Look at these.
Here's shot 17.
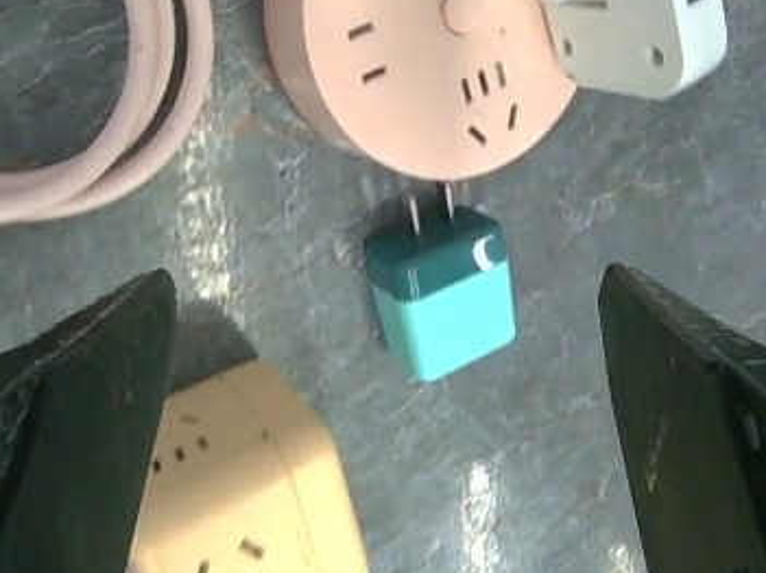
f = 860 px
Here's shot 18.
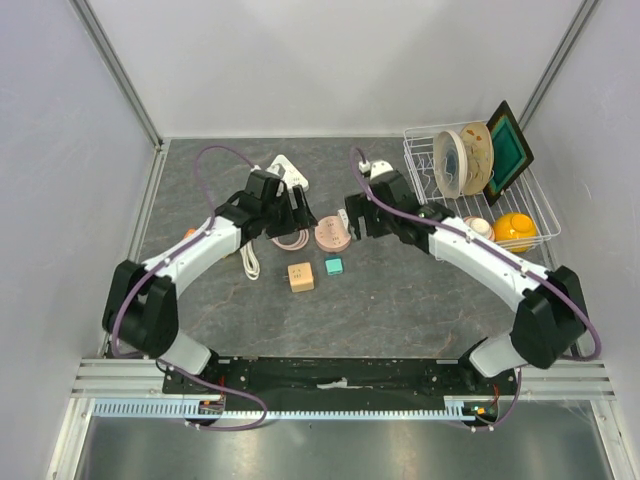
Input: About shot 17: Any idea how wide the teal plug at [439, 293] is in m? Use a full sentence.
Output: The teal plug at [439, 293] has a width of 0.046 meters.
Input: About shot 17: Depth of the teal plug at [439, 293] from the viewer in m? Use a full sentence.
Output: In camera coordinates, the teal plug at [439, 293] has a depth of 0.266 meters.
